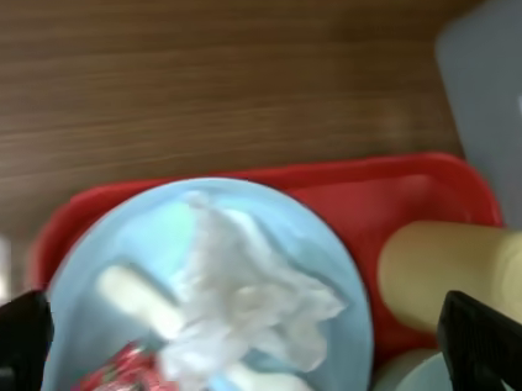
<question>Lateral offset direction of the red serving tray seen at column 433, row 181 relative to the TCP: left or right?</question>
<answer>Easy: right.</answer>
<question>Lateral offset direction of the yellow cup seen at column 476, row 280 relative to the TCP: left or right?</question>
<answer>Easy: right.</answer>
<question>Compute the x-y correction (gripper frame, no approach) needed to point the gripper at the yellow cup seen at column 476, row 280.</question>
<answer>Aligning the claw with the yellow cup seen at column 476, row 280 in the gripper frame takes 11.4 cm to the right and 6.4 cm down.</answer>
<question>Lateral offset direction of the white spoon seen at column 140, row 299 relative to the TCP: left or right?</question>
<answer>Easy: left.</answer>
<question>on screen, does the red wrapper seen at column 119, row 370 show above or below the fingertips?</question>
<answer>In the photo, the red wrapper seen at column 119, row 370 is below the fingertips.</answer>
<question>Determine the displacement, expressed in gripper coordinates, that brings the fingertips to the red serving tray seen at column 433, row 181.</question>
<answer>In the end effector's own frame, reaching the red serving tray seen at column 433, row 181 takes a move of 13.2 cm to the right, 6.1 cm down and 18.1 cm forward.</answer>
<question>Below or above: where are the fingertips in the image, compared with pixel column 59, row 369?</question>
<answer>In the image, the fingertips are above pixel column 59, row 369.</answer>
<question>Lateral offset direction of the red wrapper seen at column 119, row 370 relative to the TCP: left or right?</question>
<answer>Easy: left.</answer>
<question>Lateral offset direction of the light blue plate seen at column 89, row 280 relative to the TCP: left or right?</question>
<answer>Easy: left.</answer>
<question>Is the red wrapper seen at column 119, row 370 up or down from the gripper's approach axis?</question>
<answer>In gripper coordinates, the vertical direction toward the red wrapper seen at column 119, row 370 is down.</answer>
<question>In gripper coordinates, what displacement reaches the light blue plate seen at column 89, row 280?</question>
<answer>It's 8.8 cm to the left, 8.1 cm down and 10.2 cm forward.</answer>
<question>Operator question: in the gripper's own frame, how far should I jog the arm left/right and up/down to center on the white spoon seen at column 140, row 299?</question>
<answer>The sideways and vertical offset from the gripper's axis to the white spoon seen at column 140, row 299 is 6.3 cm to the left and 9.8 cm down.</answer>
